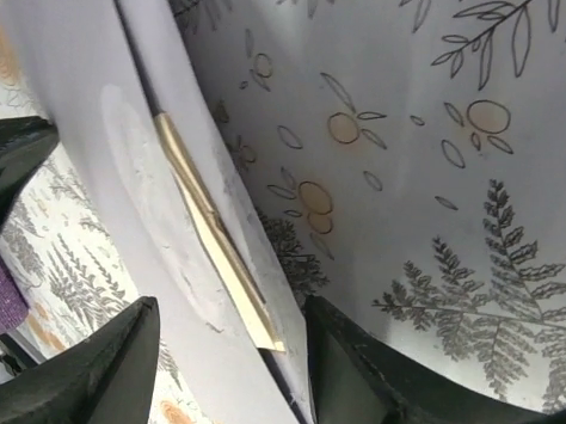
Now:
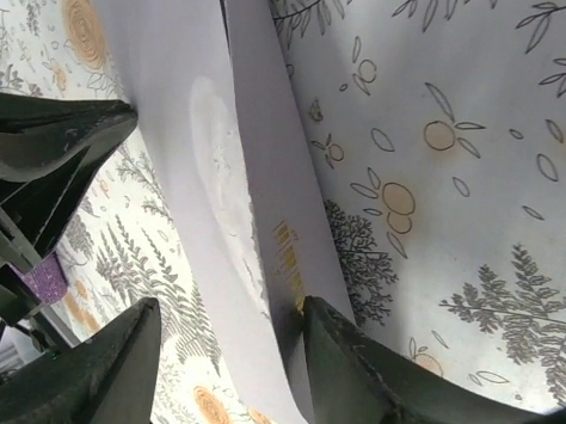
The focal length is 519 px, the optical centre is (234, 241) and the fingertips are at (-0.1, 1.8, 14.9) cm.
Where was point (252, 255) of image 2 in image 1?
[189, 266]
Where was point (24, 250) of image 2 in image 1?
out of view
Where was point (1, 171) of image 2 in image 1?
out of view
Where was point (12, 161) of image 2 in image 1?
out of view
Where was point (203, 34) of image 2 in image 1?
[103, 39]
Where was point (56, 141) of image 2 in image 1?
out of view
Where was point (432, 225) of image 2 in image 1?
[352, 222]
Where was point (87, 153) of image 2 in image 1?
[2, 175]
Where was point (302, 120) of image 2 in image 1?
[215, 122]
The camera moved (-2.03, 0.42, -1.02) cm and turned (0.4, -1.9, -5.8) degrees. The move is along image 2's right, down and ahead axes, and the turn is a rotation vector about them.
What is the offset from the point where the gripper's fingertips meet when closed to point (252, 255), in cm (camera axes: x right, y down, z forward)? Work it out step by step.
Same point in image 1: (189, 266)
Lens distortion: small
Corrected for the turn = (189, 266) rotated by (-0.4, 1.9, 5.8) degrees = (204, 266)
Parallax in x = 204 - 252 = -48 px
Pixels from centre = 204 - 234 = -30 px
Depth = (focal length * move right - pixels from centre * move ahead) / parallax = (519 * (-2.03) - (-30) * (-1.02)) / (-48) = (-1053.57 - 30.6) / (-48) = -1084.17 / (-48) = 22.6 cm
Right of the camera = (x - centre x) * depth / focal length = (252 - 234) * 22.6 / 519 = 0.8 cm
Down from the camera = (y - centre y) * depth / focal length = (255 - 241) * 22.6 / 519 = 0.6 cm
From the fingertips = (right, down, depth) - fingertips = (0.8, 0.6, 22.6) - (-0.1, 1.8, 14.9) = (0.9, -1.2, 7.7) cm
Between the fingers? no
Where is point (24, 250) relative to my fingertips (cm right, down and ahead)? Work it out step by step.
Same point in image 1: out of view, so can't triangulate
Estimated depth ≈ 19.6 cm
Right of the camera = (x - centre x) * depth / focal length = (24 - 234) * 19.6 / 519 = -7.9 cm
Down from the camera = (y - centre y) * depth / focal length = (250 - 241) * 19.6 / 519 = 0.3 cm
From the fingertips = (right, down, depth) - fingertips = (-7.9, 0.3, 19.6) - (-0.1, 1.8, 14.9) = (-7.8, -1.5, 4.7) cm
Between the fingers? no
